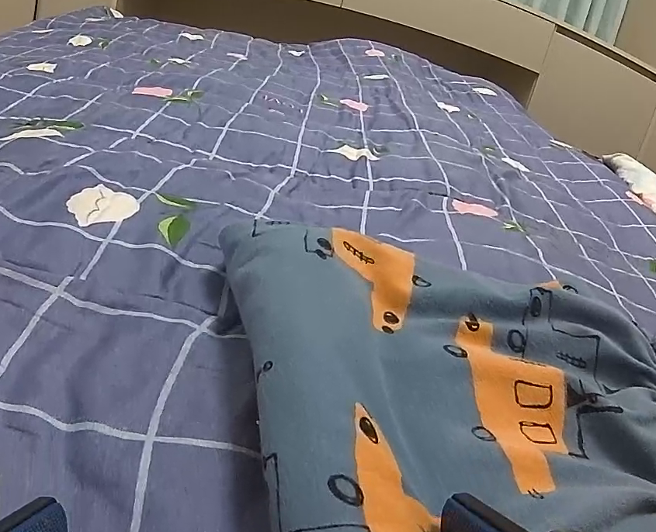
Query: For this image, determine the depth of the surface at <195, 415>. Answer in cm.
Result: 19.7 centimeters.
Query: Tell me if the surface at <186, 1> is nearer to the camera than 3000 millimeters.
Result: Yes.
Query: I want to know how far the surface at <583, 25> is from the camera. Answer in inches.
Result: 84.5 inches.
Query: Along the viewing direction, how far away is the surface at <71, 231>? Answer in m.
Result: 0.286 meters.
